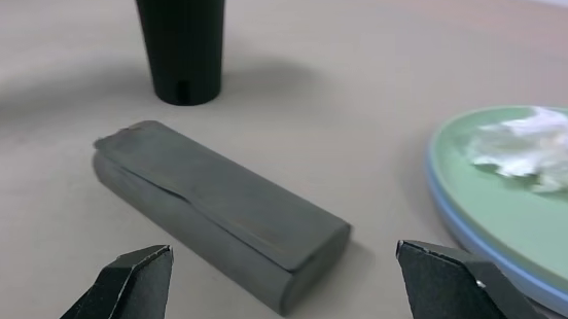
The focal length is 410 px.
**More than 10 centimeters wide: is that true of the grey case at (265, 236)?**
Nope

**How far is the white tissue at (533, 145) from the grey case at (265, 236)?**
Roughly 16.5 centimeters

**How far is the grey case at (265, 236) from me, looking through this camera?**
Roughly 18.4 centimeters

